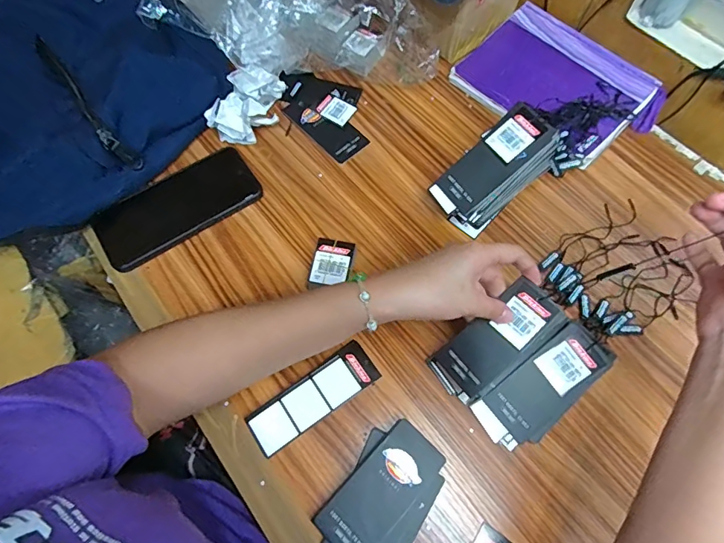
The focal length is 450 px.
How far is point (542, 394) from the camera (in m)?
0.387
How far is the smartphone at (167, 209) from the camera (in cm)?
47.9
